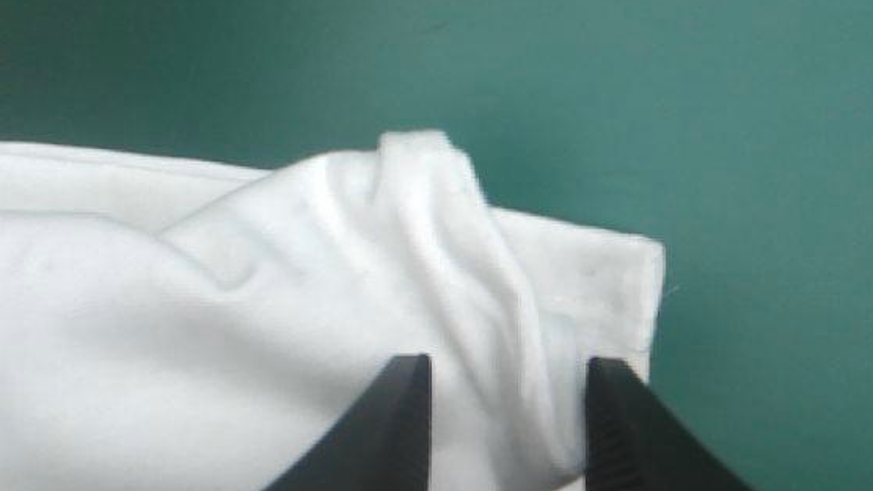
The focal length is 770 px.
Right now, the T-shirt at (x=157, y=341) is 5.7 cm from the gripper tips.
